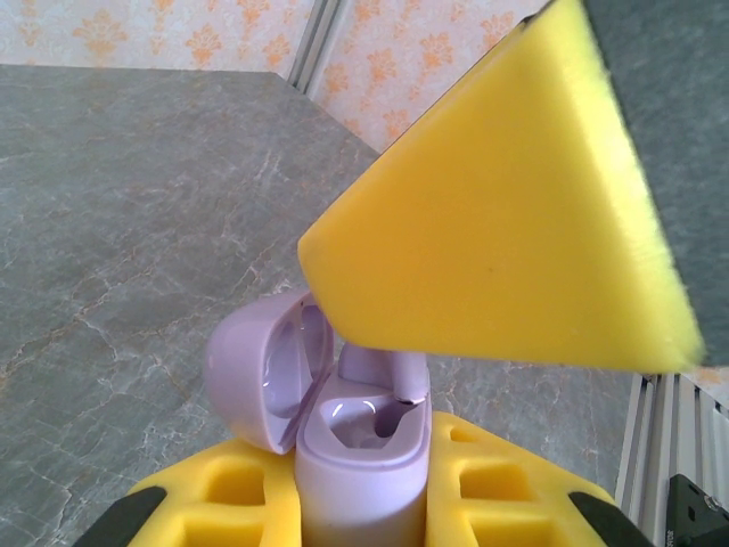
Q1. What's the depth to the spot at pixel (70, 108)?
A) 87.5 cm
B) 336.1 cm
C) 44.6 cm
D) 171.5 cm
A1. C

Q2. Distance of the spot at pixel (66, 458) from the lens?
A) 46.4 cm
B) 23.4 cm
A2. B

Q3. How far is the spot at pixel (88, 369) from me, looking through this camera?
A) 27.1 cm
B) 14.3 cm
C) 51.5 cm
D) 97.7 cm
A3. A

